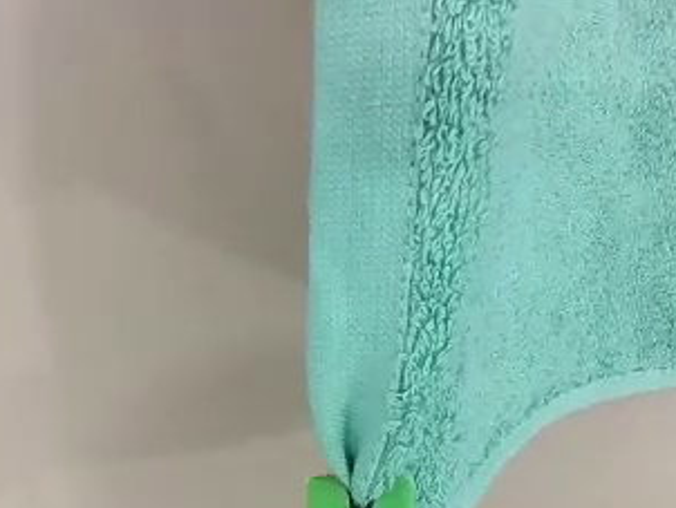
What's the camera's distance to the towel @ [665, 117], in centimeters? The towel @ [665, 117] sits about 22.2 cm away.
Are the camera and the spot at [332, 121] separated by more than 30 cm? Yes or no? no
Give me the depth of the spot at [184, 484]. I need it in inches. About 9.6 in from the camera.
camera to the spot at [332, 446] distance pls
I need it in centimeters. That's 13.9 cm.
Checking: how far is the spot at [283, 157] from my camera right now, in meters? It's about 0.215 m away.
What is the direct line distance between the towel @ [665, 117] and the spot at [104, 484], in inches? Roughly 8.0 in.
